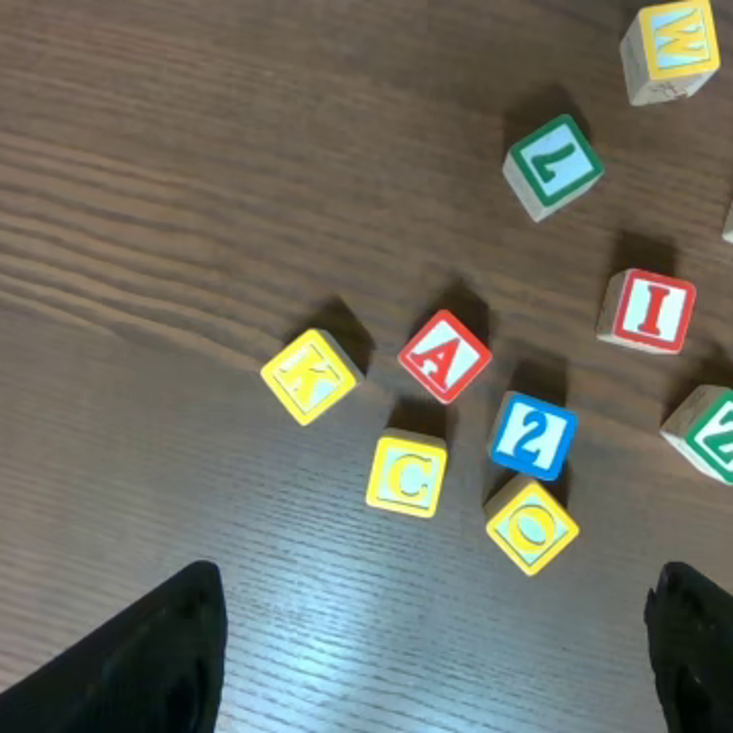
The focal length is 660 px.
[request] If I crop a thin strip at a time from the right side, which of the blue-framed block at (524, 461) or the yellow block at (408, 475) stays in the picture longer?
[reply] the yellow block
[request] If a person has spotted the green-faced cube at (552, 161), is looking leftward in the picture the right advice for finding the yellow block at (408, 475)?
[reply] yes
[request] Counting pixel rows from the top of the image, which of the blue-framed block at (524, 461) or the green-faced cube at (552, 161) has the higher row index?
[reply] the blue-framed block
